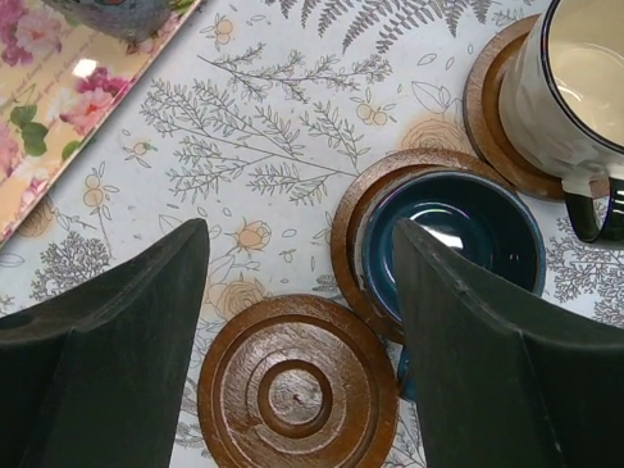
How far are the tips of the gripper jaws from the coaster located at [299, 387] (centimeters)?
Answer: 16.0 cm
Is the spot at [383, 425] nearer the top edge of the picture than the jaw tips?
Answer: no
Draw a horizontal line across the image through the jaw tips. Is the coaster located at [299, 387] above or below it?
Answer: below
